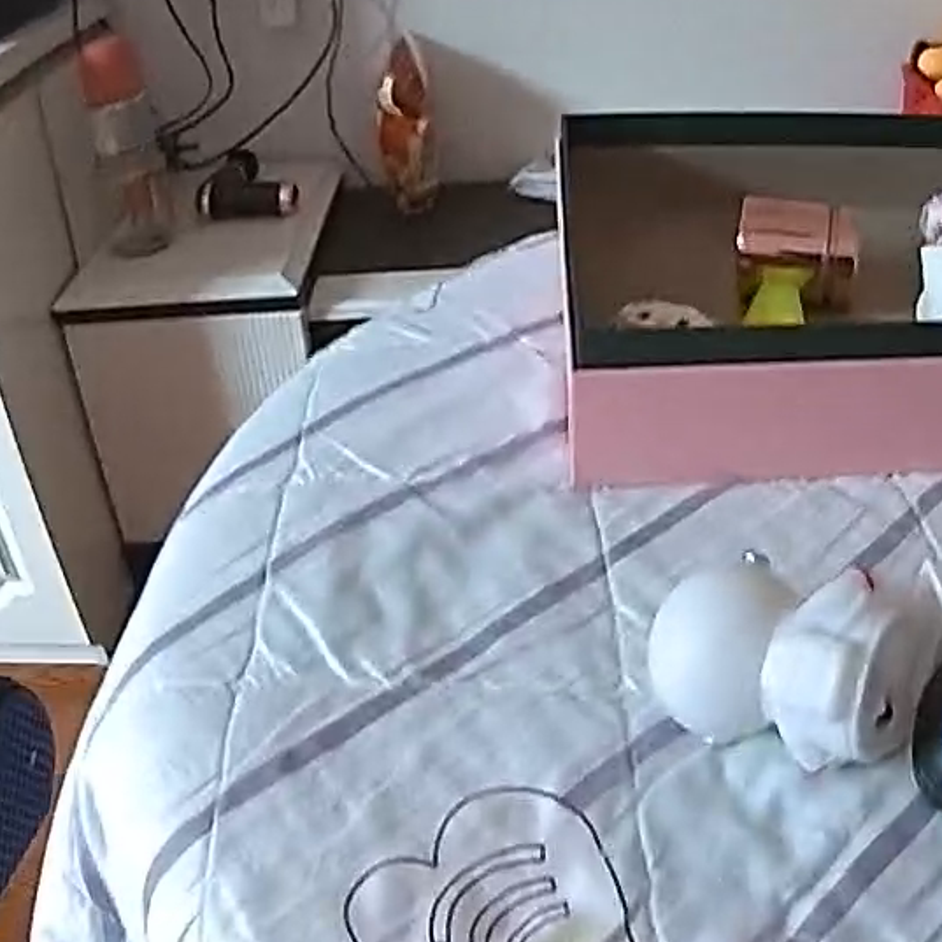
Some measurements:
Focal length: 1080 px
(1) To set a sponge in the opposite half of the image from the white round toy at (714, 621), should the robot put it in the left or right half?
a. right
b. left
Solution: b.
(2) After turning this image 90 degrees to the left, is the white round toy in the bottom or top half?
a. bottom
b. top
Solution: b.
